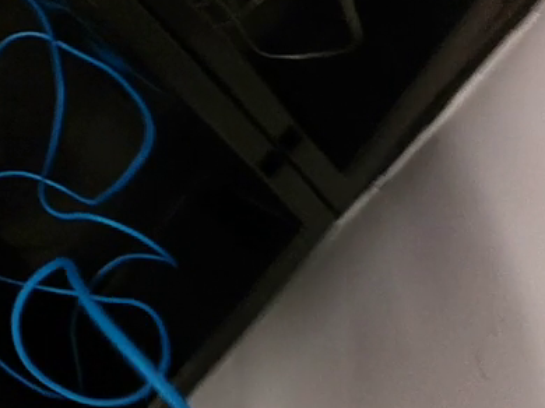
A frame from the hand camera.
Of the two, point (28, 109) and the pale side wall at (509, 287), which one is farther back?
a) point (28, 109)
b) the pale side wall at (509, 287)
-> b
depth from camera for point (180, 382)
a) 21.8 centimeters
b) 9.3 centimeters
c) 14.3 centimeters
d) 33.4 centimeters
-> c
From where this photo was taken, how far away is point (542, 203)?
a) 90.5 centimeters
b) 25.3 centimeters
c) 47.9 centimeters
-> b
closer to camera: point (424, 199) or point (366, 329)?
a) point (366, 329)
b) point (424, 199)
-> a
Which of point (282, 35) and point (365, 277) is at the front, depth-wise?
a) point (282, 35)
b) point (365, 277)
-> a
